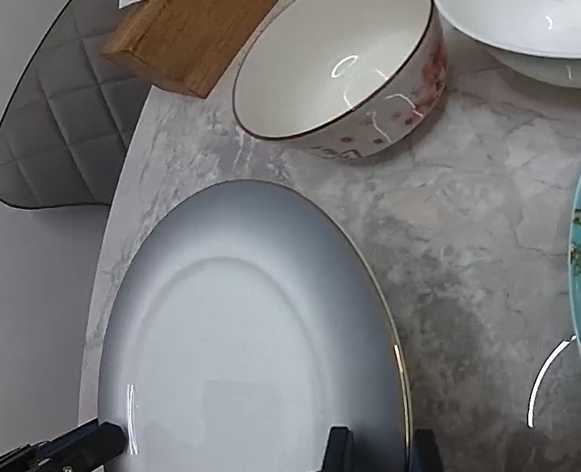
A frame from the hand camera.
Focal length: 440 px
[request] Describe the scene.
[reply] Several dishes sit on a grey marble-patterned table, including a large plate and a bowl with a dark rim. A wooden object is near the table's edge, and a grey quilted chair is beside it. Dark gripper parts show at the bottom of the photo.
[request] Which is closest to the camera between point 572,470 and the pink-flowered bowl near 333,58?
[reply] Point 572,470.
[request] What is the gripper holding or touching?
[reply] The gripper's dark fingers are at the plate, with the plate's edge between two of them, though a firm grip isn't clear.
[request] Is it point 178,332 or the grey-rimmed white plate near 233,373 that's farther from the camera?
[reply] Looks like point 178,332.
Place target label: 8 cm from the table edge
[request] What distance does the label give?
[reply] The label gives 8 cm from the table edge.
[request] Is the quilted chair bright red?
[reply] No, it's grey.
